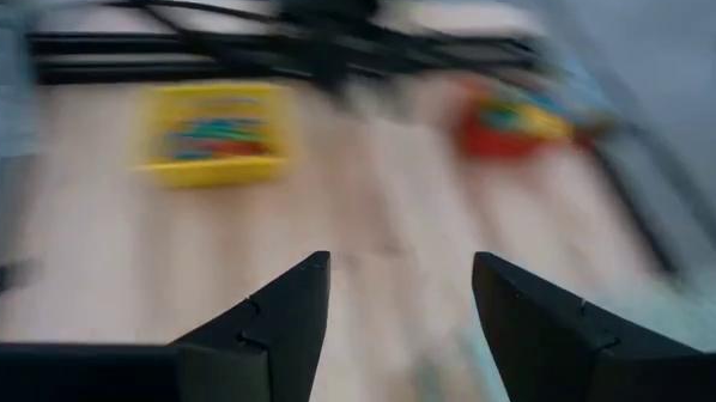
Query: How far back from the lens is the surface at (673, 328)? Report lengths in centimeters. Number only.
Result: 45.0
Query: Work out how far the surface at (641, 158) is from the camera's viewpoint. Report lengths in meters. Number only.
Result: 0.655
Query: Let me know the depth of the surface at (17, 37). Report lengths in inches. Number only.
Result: 18.1
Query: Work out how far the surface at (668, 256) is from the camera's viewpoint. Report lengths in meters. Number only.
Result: 0.505
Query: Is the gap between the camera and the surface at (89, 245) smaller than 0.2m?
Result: No
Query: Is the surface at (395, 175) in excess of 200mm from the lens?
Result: Yes
